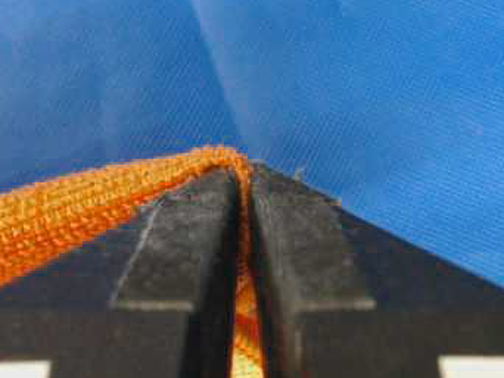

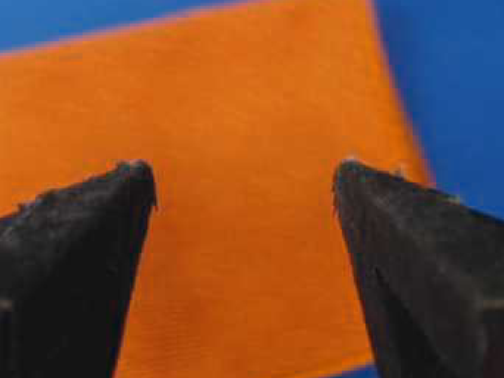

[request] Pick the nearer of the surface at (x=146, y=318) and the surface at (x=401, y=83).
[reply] the surface at (x=146, y=318)
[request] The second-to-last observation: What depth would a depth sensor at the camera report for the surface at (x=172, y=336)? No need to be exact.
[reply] ~3 inches
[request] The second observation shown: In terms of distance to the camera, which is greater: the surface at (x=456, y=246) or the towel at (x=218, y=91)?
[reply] the towel at (x=218, y=91)
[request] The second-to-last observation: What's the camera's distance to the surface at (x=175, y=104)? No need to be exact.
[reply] ~10 inches
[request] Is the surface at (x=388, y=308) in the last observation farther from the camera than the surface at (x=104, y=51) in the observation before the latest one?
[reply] nope
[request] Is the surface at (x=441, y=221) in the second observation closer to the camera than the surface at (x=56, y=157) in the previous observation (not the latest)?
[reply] yep
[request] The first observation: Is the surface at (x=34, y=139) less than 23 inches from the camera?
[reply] yep
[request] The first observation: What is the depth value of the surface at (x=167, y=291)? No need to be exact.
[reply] ~4 inches
